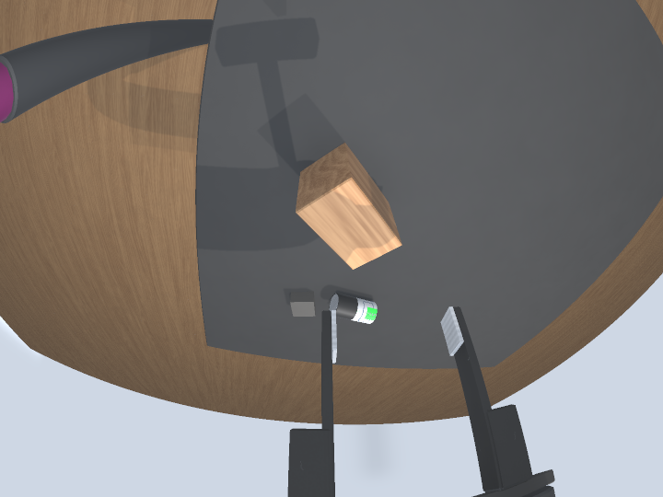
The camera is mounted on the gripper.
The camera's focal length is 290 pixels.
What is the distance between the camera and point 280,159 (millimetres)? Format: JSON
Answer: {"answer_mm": 262}
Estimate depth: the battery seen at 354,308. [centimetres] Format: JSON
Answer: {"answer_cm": 38.6}
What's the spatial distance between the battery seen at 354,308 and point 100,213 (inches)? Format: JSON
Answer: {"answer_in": 61.4}
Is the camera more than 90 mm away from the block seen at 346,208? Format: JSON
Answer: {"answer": true}
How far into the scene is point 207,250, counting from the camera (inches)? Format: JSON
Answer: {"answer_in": 13.4}
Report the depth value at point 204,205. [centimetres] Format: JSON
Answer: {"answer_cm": 29.4}
